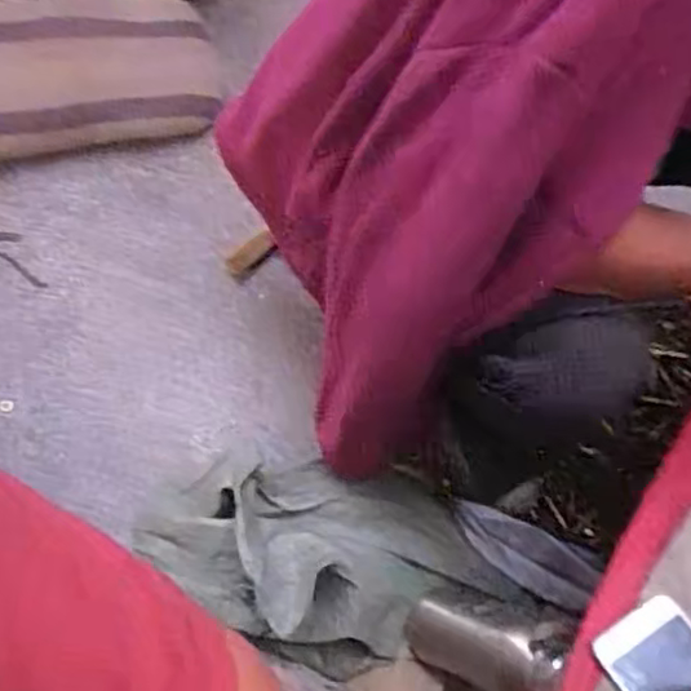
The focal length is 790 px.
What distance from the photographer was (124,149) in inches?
49.94

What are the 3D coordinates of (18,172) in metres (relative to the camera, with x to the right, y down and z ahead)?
(-0.523, -0.277, 1.255)

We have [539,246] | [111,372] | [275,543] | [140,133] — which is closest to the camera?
[539,246]

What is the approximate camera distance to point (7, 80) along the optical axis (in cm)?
126.2

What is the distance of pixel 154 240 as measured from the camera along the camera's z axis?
3.925ft

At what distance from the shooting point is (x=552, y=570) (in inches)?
37.61

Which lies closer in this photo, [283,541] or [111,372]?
[283,541]

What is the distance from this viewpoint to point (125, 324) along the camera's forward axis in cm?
114.8

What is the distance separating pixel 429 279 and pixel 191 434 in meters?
0.476

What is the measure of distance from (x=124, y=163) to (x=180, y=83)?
6.17 inches

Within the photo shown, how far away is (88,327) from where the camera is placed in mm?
1151

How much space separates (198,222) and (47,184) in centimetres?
25.8

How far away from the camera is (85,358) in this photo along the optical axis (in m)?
1.130

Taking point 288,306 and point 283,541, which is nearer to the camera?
point 283,541

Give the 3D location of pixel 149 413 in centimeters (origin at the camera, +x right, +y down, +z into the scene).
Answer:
(-27.4, 9.5, 109.5)

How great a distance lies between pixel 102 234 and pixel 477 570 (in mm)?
735

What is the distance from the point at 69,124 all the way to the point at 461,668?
95.9 centimetres

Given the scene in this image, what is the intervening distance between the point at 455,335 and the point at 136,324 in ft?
1.783

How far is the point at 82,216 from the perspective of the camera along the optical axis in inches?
48.07

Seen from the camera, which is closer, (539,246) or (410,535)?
(539,246)

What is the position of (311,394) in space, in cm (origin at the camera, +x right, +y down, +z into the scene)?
(-4.7, 6.8, 110.0)

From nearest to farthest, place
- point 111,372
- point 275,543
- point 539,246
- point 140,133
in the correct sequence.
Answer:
point 539,246, point 275,543, point 111,372, point 140,133

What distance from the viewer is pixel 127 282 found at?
46.15 inches
